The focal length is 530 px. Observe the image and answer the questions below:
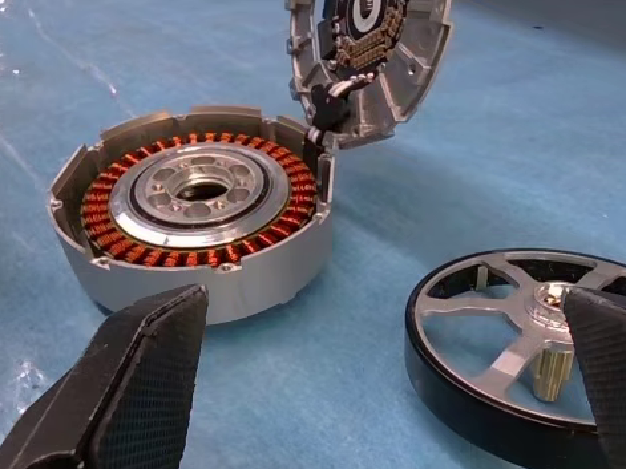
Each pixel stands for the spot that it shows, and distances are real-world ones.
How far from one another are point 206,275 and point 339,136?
68 millimetres

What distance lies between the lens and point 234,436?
0.141m

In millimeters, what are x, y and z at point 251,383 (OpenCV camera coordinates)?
(-18, 44, 154)

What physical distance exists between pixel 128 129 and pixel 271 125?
53mm

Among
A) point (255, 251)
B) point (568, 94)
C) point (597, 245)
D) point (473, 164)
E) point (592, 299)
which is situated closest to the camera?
point (592, 299)

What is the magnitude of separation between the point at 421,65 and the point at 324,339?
0.087 m

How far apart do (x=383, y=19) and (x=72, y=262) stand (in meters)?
0.126

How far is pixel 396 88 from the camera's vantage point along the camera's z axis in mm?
162

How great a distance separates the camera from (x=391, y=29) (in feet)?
0.540

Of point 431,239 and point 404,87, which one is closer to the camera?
point 404,87

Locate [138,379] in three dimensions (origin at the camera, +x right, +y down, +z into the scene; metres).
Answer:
(-0.024, 0.020, 0.071)

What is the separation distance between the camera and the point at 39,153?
0.804 feet

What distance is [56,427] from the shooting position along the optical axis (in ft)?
0.199

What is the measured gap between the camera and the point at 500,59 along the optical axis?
1.088ft

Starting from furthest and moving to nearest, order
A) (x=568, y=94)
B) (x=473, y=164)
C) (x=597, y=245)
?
(x=568, y=94) > (x=473, y=164) > (x=597, y=245)

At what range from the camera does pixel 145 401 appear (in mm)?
72

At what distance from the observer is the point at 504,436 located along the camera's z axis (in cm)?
12.1

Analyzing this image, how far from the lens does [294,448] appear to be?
13.8 centimetres

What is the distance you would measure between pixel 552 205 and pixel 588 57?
17.5 centimetres

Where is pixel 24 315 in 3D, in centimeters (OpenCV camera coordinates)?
(-9.5, 2.7, 17.3)

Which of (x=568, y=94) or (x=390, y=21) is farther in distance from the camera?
(x=568, y=94)

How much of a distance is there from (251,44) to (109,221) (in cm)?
21.2
